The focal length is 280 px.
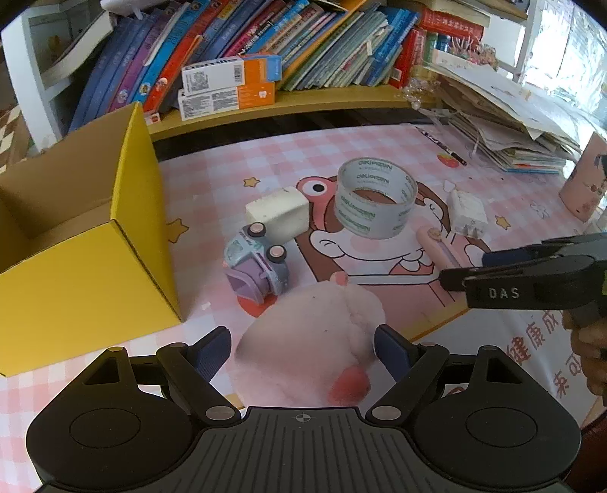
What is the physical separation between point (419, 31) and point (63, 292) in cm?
65.9

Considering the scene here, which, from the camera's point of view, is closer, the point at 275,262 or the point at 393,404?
the point at 393,404

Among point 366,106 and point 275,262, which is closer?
point 275,262

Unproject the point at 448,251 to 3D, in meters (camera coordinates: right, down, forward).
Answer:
(0.140, -0.010, 0.250)

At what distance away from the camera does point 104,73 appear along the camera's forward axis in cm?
27.6

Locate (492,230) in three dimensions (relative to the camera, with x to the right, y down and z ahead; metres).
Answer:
(0.234, -0.039, 0.294)

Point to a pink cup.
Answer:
(585,182)

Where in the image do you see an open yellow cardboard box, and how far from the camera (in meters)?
[90, 261], 0.128 meters

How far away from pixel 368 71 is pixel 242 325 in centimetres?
50.9

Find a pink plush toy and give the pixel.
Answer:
[311,337]

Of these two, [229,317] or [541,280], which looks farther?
[229,317]

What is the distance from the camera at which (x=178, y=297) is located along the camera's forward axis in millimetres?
225

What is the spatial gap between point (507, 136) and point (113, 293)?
545 mm

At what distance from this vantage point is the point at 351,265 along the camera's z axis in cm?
25.3

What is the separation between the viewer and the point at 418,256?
26.3 centimetres

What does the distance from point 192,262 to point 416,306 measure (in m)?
0.20

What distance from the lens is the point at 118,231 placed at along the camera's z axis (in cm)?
12.5

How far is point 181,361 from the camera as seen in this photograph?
0.08m

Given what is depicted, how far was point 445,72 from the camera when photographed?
12.44 inches

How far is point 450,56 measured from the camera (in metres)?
0.41
